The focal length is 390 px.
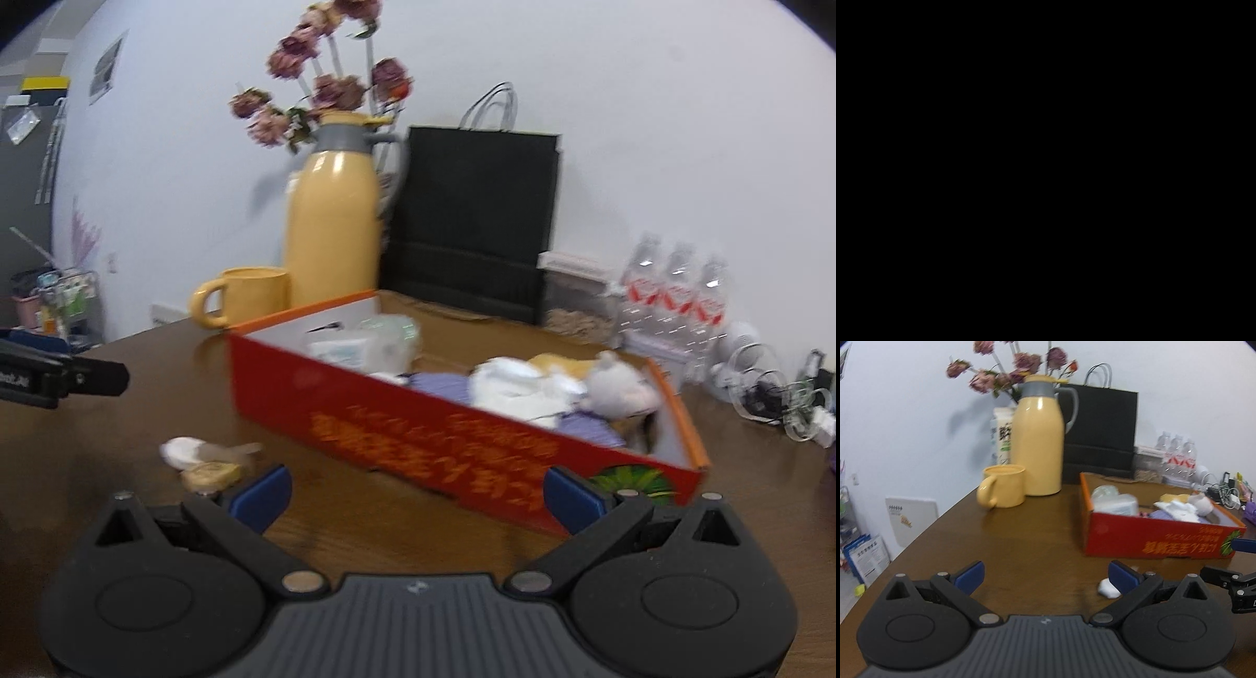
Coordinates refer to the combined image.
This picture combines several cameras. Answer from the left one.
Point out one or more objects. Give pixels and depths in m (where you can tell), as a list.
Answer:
- purple cloth (444, 386)
- plush toy (622, 389): 0.263 m
- white cloth (514, 389): 0.276 m
- clear packet (366, 347)
- red box (444, 433): 0.213 m

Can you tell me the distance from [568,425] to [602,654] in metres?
0.239

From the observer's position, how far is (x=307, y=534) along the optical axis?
7.47 inches

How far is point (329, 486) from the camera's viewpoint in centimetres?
23.0

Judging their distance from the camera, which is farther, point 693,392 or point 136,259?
point 136,259

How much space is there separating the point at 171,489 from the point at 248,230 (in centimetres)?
83.6

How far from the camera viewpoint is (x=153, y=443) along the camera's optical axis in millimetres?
235

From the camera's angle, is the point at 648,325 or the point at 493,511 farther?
the point at 648,325

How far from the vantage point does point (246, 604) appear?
0.047m

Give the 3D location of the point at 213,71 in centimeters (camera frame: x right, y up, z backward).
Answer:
(-59.6, 88.8, -74.6)

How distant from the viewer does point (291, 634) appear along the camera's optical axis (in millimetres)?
43

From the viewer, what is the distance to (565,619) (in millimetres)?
46

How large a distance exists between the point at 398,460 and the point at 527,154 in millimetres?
472

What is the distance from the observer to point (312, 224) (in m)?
0.479

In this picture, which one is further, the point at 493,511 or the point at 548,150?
the point at 548,150

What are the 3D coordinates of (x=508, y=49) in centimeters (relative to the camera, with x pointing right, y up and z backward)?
(16.4, 59.7, -50.6)

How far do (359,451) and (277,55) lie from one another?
26.66 inches

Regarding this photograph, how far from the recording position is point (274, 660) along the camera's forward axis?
0.037 m
